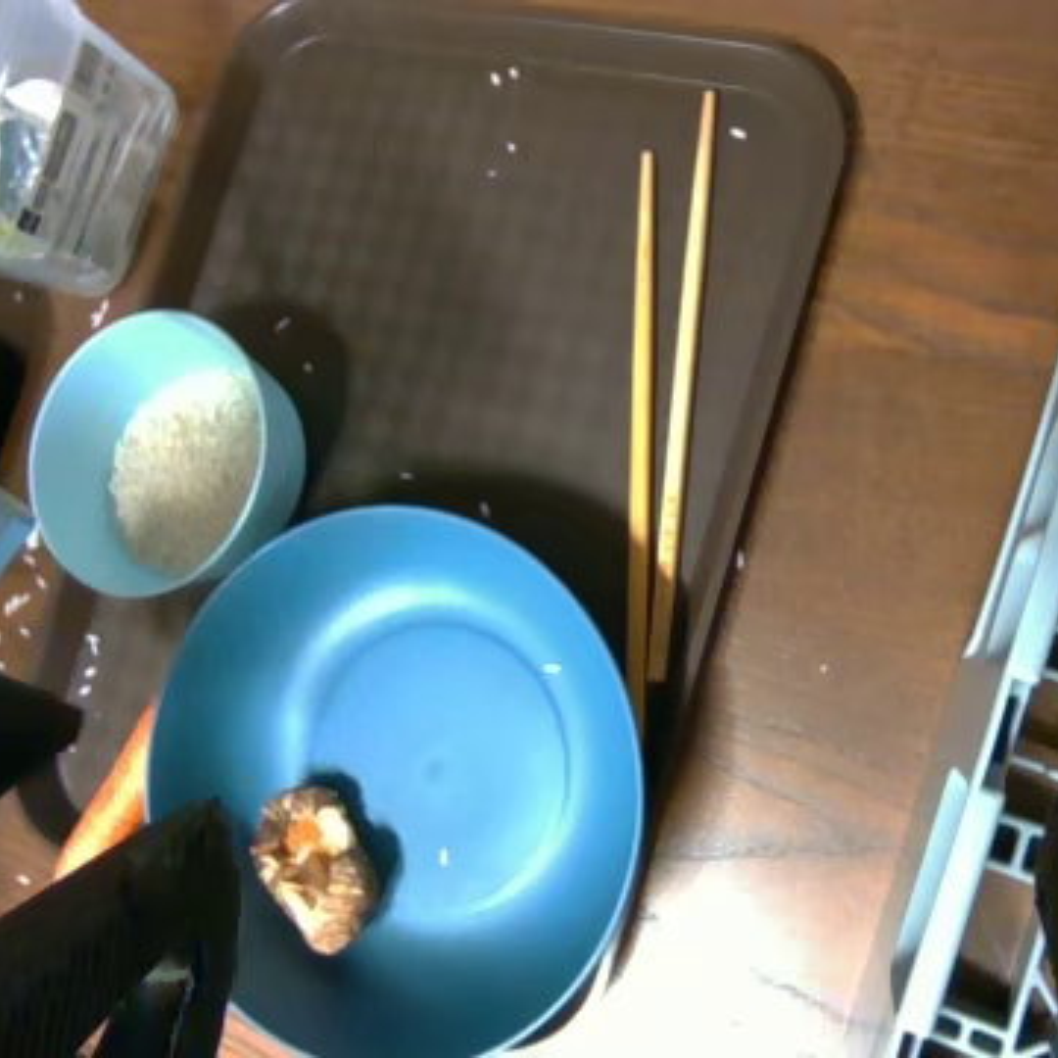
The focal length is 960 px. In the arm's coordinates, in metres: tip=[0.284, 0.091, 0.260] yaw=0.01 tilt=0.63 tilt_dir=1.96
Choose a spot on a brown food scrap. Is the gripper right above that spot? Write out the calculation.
Brown food scrap: pixel (307, 850)
Going straight down, the gripper lands at: (840, 726)
Error right in the picture ≈ -0.206 m
Error up in the picture ≈ -0.051 m
Picture right, in the arm's axes = (cos(yaw), sin(yaw)) = (cos(0.01), sin(0.01)) = (1.000, 0.010)
Picture up, in the arm's axes = (-sin(yaw), cos(yaw)) = (-0.010, 1.000)
Move = error right * picture right + error up * picture up = -0.206 * (1.000, 0.010) + (-0.051) * (-0.010, 1.000) = (-0.205, -0.053) m
New position = tip + move = (0.284, 0.091) + (-0.205, -0.053) = (0.079, 0.038) m
Distance to move = sqrt((-0.205)^2 + (-0.053)^2) = 0.212 m
Lined up (within 0.02 m)? 0.212 >= 0.02, so no
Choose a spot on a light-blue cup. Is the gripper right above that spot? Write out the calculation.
Light-blue cup: pixel (157, 348)
Going straight down, the gripper lands at: (840, 726)
Error right in the picture ≈ -0.291 m
Error up in the picture ≈ 0.160 m
Picture right, in the arm's axes = (cos(yaw), sin(yaw)) = (cos(0.01), sin(0.01)) = (1.000, 0.010)
Picture up, in the arm's axes = (-sin(yaw), cos(yaw)) = (-0.010, 1.000)
Move = error right * picture right + error up * picture up = -0.291 * (1.000, 0.010) + 0.160 * (-0.010, 1.000) = (-0.293, 0.157) m
New position = tip + move = (0.284, 0.091) + (-0.293, 0.157) = (-0.009, 0.248) m
Distance to move = sqrt((-0.293)^2 + 0.157^2) = 0.332 m
Lined up (within 0.02 m)? 0.332 >= 0.02, so no
